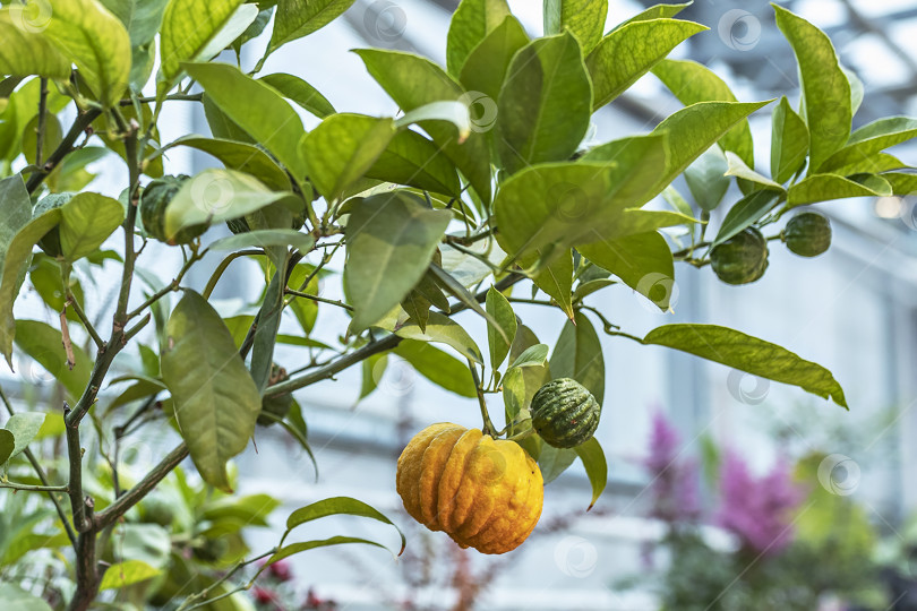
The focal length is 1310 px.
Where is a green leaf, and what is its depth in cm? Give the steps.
Pixel: (747, 356)
Opposite edges: (650, 332), (842, 390)
Size in the image = sqrt((842 - 650)^2 + (390 - 332)^2) = 201 px
Real size ≈ 8.8 cm
Distance = focal length * real size / size in the image = 1310 * 8.8 / 201 = 57.4 cm
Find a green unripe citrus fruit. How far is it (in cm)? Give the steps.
Pixel: (565, 413)
Opposite edges: (541, 387), (589, 439)
Size in the image = sqrt((589 - 541)^2 + (439 - 387)^2) = 71 px
Real size ≈ 3.0 cm
Distance = focal length * real size / size in the image = 1310 * 3.0 / 71 = 55.4 cm
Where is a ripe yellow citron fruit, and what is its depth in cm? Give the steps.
Pixel: (471, 487)
Opposite edges: (402, 453), (537, 519)
Size in the image = sqrt((537 - 402)^2 + (519 - 453)^2) = 150 px
Real size ≈ 6.6 cm
Distance = focal length * real size / size in the image = 1310 * 6.6 / 150 = 57.6 cm
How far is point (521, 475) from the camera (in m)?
0.574
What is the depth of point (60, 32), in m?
0.483
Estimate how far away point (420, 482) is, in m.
0.585
